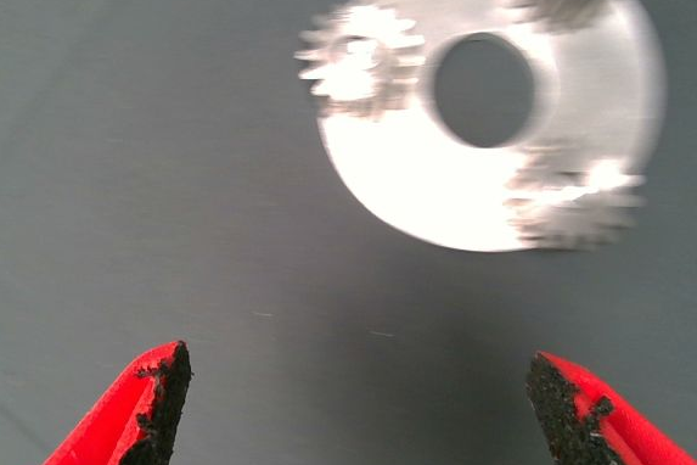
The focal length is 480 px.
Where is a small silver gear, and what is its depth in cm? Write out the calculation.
Pixel: (363, 55)
Edge pixels: (301, 60), (425, 60)
Span in the image = 425 − 301 = 124 px
True span ≈ 5.5 cm
Distance = focal length × true span ÷ span in the image = 480 × 5.5 ÷ 124 = 21.3 cm
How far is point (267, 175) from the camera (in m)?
0.214
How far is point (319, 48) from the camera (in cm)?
21.3
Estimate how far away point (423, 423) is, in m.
0.202
